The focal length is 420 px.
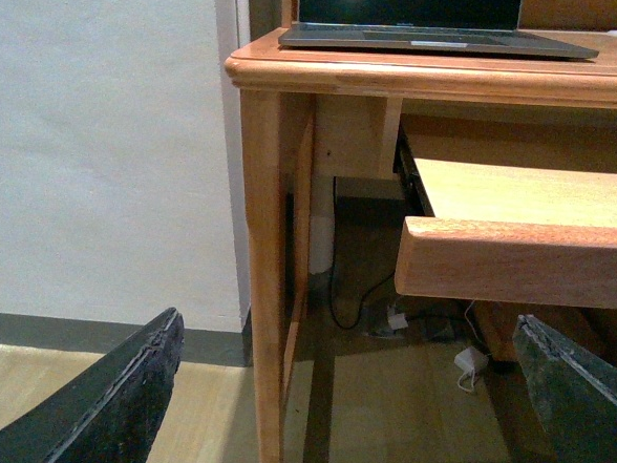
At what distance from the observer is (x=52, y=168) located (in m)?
0.753

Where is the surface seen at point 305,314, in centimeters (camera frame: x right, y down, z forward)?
(-0.7, 22.0, 110.8)

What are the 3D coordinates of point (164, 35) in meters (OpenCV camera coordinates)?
(-0.215, -0.293, 0.627)

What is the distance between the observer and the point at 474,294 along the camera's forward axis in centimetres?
25.3

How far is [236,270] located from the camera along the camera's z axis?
83.5cm

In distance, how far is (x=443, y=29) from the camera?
51.8 centimetres

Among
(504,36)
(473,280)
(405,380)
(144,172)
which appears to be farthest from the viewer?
(405,380)

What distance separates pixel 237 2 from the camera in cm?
63.5

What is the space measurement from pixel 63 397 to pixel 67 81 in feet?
2.443

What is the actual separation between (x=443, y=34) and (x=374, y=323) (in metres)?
0.773

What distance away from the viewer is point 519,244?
0.771ft

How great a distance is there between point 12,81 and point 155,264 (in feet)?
1.278

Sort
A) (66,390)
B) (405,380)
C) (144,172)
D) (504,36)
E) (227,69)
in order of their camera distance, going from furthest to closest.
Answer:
1. (405,380)
2. (144,172)
3. (504,36)
4. (227,69)
5. (66,390)

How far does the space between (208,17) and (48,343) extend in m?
0.845

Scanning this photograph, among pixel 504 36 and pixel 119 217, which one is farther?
pixel 119 217

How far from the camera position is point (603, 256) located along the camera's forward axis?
0.764 feet

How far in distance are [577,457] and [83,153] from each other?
31.95 inches

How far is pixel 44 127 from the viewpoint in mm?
716

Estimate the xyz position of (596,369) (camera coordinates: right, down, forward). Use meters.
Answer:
(0.055, 0.026, 0.078)

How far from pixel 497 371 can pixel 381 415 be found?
308 millimetres

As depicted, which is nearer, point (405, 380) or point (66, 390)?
point (66, 390)

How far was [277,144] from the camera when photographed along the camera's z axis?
15.54 inches

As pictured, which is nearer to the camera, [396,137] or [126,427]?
[126,427]
